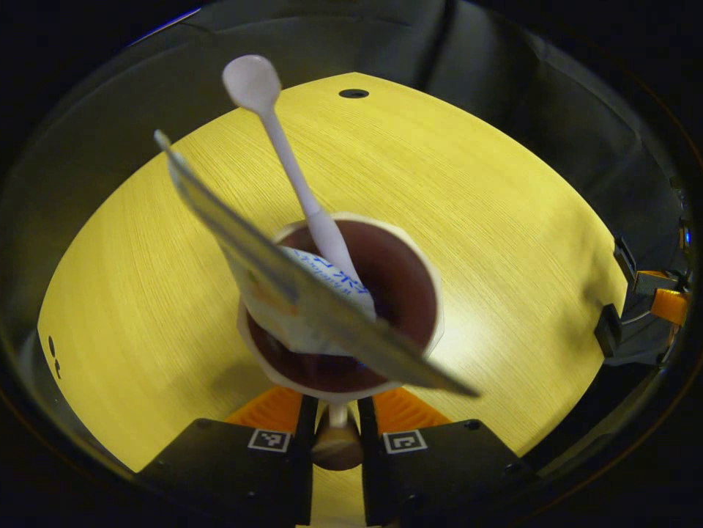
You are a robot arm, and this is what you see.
Camera-to-cup at pixel [411, 286] range? Give it in metres. Round it. Answer: 0.11 m
Give me the depth of the surface at [233, 287]. Give it in metres. Round it. Answer: 0.20 m
Can you tell how much farther the camera is from the surface at [250, 212] than from the surface at [280, 415]? Give it in metres. Round it. Answer: 0.15 m
